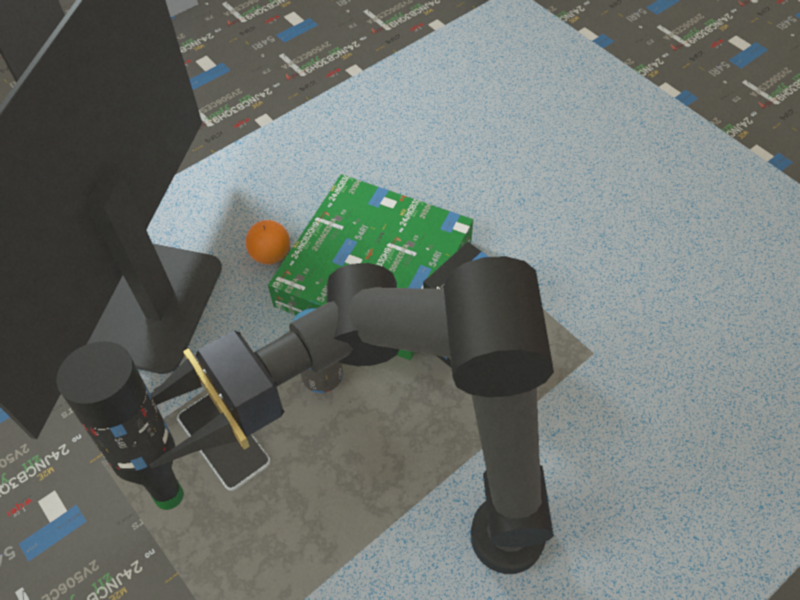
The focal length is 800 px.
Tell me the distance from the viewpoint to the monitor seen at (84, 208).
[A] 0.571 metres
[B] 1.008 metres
[B]
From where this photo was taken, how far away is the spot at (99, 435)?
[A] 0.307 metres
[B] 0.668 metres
[B]
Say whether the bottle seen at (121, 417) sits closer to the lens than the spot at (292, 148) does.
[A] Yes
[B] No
[A]
